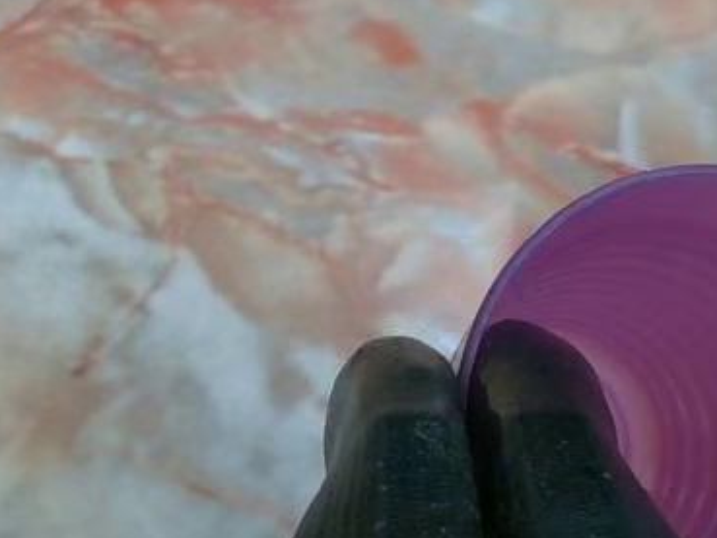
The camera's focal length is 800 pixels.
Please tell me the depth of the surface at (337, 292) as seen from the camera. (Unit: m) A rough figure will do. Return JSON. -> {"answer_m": 0.23}
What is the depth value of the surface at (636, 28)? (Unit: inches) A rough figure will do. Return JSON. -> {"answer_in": 12}
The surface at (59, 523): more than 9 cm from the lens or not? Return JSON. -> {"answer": true}
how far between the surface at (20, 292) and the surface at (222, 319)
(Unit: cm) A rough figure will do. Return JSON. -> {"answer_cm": 5}
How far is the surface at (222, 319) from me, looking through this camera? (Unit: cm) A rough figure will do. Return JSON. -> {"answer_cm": 22}
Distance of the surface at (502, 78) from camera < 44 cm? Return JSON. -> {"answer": true}
